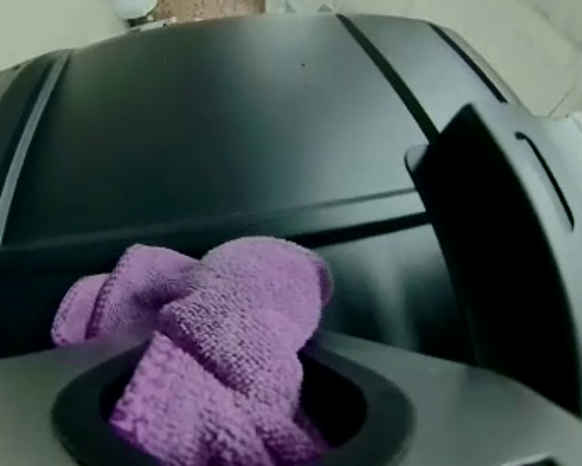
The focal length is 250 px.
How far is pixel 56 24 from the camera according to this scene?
109.2cm

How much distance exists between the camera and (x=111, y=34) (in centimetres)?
213.7

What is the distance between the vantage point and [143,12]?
94.29 inches

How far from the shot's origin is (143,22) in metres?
2.768

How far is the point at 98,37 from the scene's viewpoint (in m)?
1.813

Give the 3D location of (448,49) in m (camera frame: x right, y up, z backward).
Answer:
(0.185, 0.193, -0.225)

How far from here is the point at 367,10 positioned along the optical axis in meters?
1.910

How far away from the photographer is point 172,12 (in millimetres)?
2839

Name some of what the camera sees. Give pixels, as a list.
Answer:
- cloth [219,349]

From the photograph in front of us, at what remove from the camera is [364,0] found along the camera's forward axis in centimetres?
188.1
